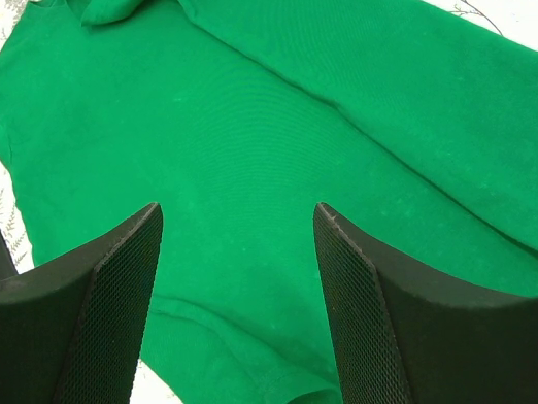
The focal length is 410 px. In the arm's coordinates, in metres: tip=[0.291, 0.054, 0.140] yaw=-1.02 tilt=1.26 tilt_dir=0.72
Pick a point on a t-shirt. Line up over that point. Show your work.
T-shirt: pixel (236, 81)
Going straight down, the gripper lands at: (332, 252)
Offset right in the picture: about -0.069 m
Offset up in the picture: about 0.141 m
Picture right, in the arm's axes = (cos(yaw), sin(yaw)) = (cos(-1.02), sin(-1.02)) = (0.523, -0.852)
Picture up, in the arm's axes = (-sin(yaw), cos(yaw)) = (0.852, 0.523)
Move = offset right * picture right + offset up * picture up = -0.069 * (0.523, -0.852) + 0.141 * (0.852, 0.523) = (0.084, 0.133) m
New position = tip + move = (0.291, 0.054) + (0.084, 0.133) = (0.375, 0.187) m
Length of the move = sqrt(0.084^2 + 0.133^2) = 0.157 m
Lined up to begin with (within 0.02 m)? 0.157 >= 0.02, so no
